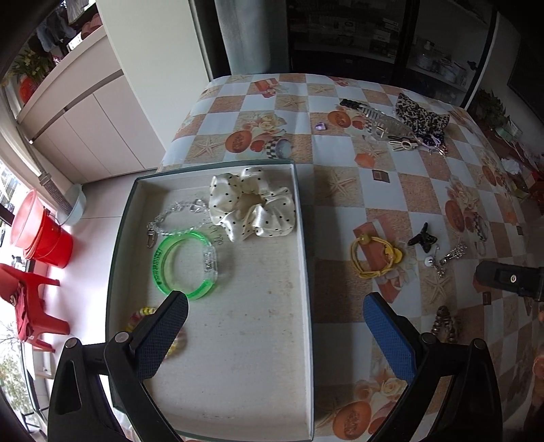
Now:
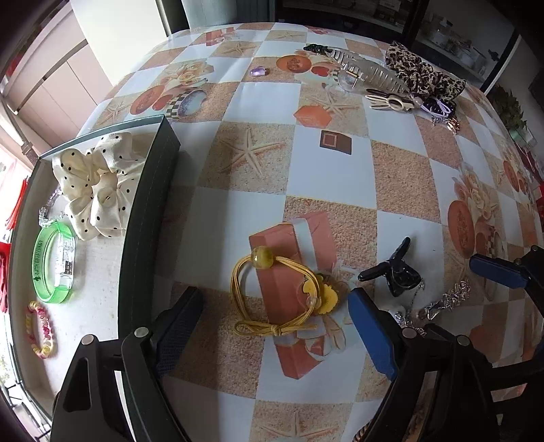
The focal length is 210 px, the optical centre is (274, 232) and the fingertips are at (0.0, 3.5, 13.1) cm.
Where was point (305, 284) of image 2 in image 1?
[386, 249]
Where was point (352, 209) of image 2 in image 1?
[397, 212]
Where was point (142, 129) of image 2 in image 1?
[273, 167]
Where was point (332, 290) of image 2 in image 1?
[399, 251]
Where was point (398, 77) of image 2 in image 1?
[406, 124]
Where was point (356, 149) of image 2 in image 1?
[391, 179]
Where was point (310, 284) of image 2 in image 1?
[389, 249]
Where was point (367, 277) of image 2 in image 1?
[411, 244]
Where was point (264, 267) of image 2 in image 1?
[366, 242]
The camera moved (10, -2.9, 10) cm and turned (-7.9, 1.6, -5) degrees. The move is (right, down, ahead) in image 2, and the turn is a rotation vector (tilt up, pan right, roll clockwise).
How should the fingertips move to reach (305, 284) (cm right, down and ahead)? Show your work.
Match in image 1: (386, 249)
Lens distortion: too large to triangulate
Estimated depth ≈ 11.5 cm
Right of the camera = (x - centre x) * depth / focal length = (305 - 274) * 11.5 / 210 = 1.7 cm
Down from the camera = (y - centre y) * depth / focal length = (284 - 232) * 11.5 / 210 = 2.8 cm
From the fingertips = (right, down, depth) - fingertips = (1.7, 2.8, 11.5) - (0.0, 3.5, 13.1) = (1.7, -0.7, -1.6) cm
If I closed now, would that point be between the fingertips? yes
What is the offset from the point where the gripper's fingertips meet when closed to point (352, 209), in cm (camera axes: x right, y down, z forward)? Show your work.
Match in image 1: (397, 212)
Lens distortion: too large to triangulate
Estimated depth ≈ 13.3 cm
Right of the camera ≈ 5.2 cm
Down from the camera ≈ -1.5 cm
From the fingertips = (right, down, depth) - fingertips = (5.2, -1.5, 13.3) - (0.0, 3.5, 13.1) = (5.2, -5.0, 0.2) cm
If I closed now, would that point be between the fingertips? no
